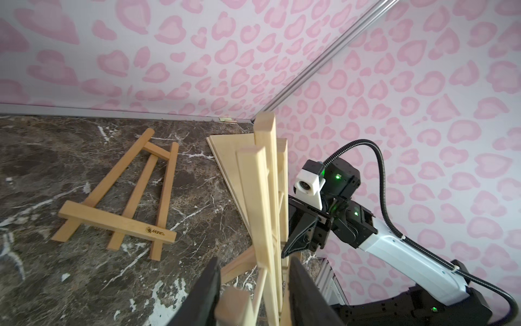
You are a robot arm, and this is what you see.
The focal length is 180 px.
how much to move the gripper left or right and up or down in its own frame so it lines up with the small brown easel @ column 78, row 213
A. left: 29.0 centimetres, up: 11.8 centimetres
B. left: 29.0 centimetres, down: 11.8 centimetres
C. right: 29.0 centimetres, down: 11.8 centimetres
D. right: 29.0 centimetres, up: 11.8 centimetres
B
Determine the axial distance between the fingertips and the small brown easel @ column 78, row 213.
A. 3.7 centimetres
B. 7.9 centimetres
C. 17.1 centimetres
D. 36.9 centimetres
C
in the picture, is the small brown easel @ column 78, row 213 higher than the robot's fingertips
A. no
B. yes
B
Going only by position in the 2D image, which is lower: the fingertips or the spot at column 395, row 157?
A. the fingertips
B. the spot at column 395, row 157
A
